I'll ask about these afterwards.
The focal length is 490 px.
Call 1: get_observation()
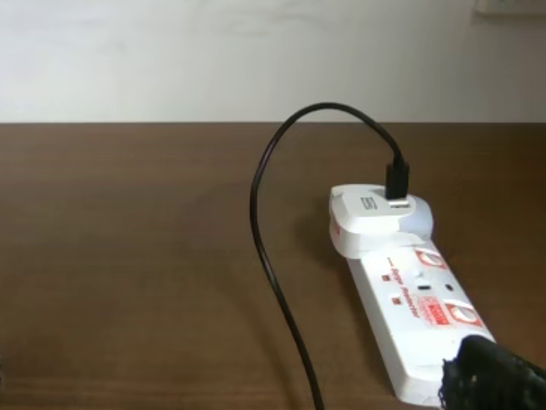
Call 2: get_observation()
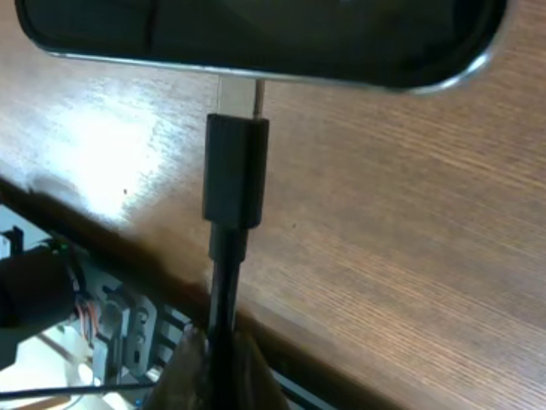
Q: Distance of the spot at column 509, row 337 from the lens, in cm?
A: 25.6 cm
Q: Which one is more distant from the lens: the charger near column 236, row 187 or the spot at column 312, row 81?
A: the charger near column 236, row 187
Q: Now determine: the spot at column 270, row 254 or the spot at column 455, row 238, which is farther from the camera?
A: the spot at column 270, row 254
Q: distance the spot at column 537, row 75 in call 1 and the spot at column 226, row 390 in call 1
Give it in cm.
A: 57.5 cm
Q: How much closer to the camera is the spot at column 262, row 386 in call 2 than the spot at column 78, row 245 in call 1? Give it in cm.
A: 32.3 cm
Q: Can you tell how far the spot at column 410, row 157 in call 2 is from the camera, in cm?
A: 25.6 cm
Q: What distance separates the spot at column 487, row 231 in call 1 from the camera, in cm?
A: 45.2 cm
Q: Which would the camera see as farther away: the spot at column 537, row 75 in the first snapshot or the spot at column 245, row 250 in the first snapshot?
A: the spot at column 537, row 75 in the first snapshot
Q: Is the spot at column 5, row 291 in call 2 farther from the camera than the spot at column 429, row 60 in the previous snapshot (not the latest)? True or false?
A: false
